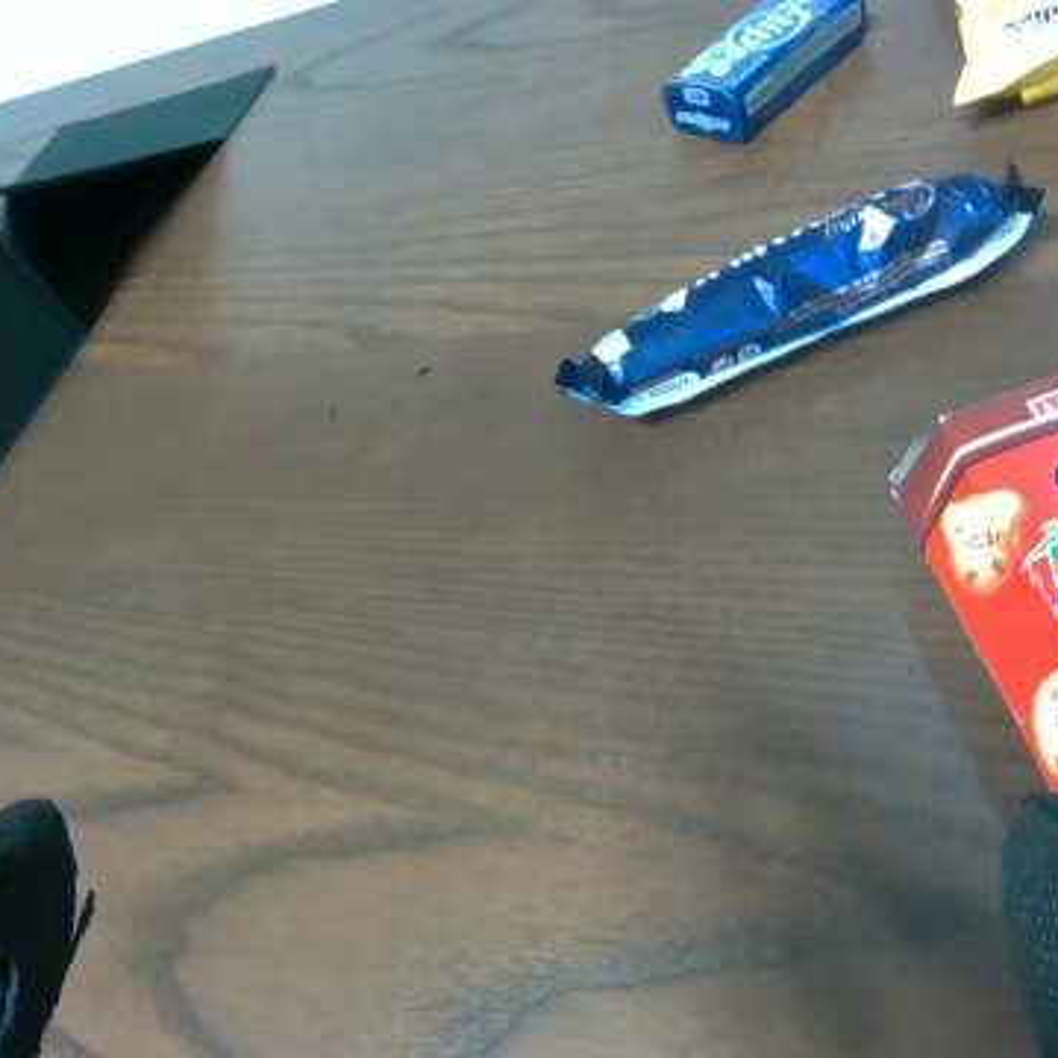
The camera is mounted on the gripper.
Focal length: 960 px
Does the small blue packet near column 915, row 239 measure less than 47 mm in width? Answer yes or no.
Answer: yes
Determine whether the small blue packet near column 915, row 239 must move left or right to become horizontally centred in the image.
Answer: left
